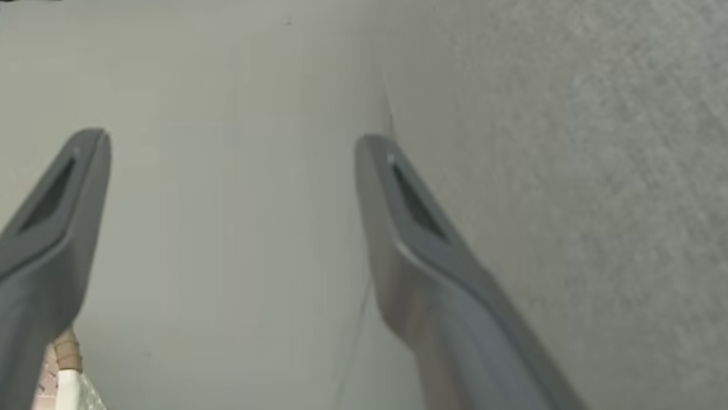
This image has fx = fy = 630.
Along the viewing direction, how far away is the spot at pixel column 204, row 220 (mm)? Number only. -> 473
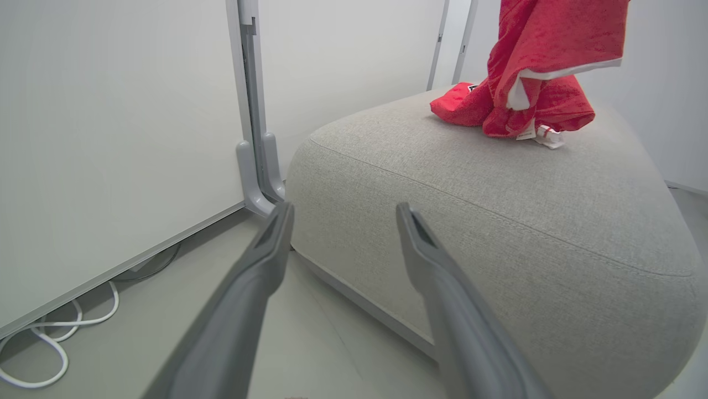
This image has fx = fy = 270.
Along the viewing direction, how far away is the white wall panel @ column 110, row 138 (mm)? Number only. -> 429
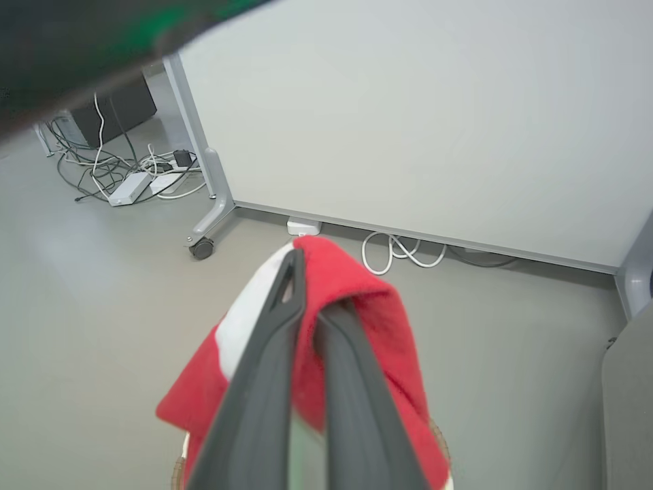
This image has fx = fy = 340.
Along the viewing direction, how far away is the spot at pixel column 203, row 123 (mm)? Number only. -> 821
